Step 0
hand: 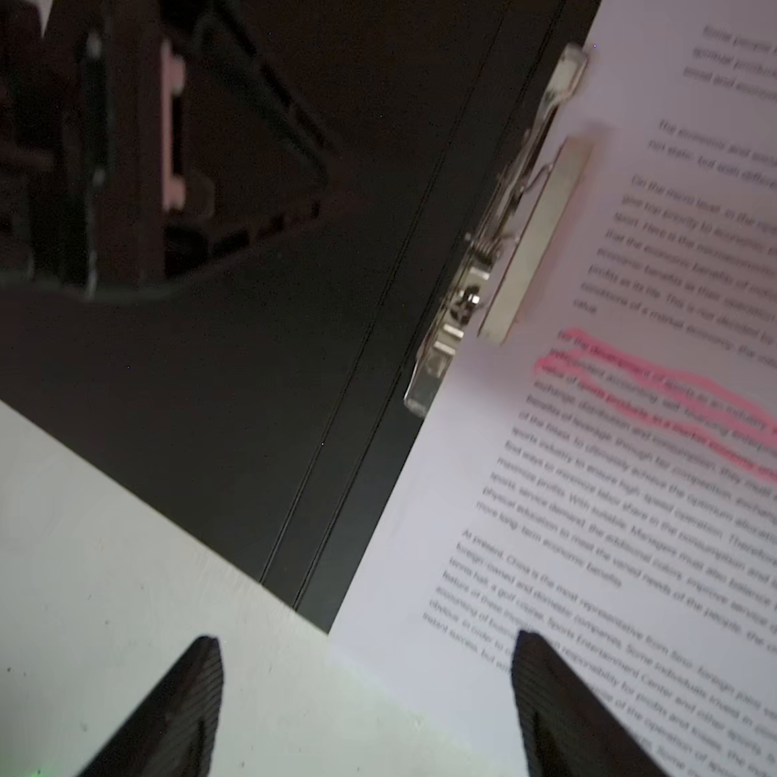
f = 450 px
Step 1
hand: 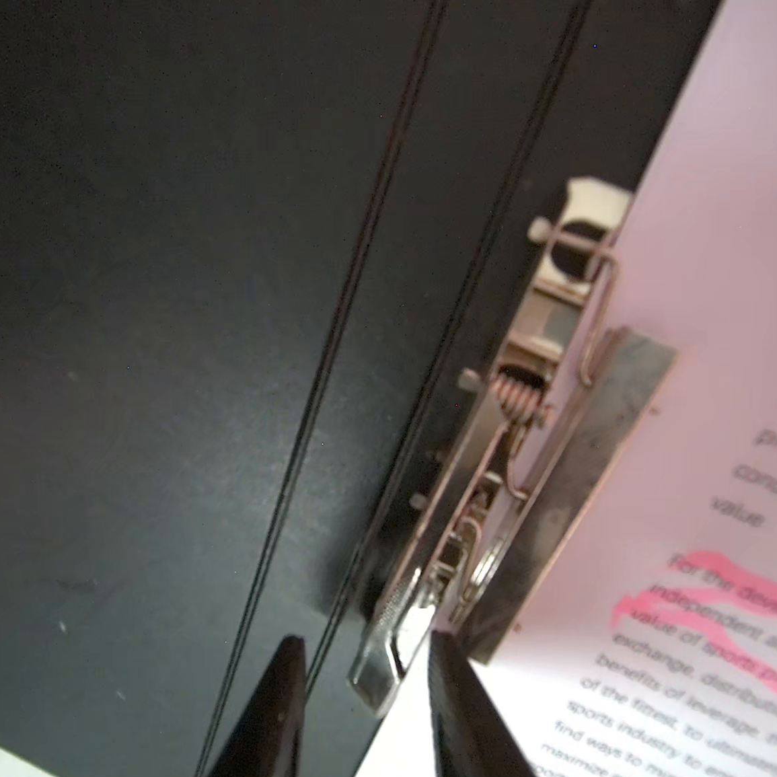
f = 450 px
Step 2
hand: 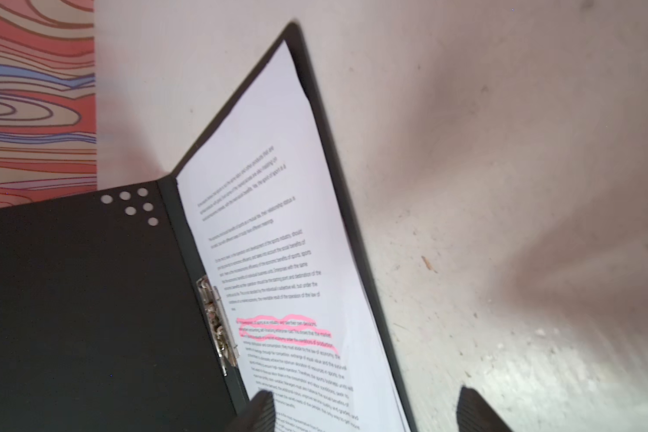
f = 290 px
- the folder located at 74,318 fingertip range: 30.1 centimeters
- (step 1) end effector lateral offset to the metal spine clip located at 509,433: 2.9 centimeters right
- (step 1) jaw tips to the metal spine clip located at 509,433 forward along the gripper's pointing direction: 1.1 centimeters
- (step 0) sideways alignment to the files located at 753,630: 14.1 centimeters right
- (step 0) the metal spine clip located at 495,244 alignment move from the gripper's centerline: 5.7 centimeters right and 5.9 centimeters up
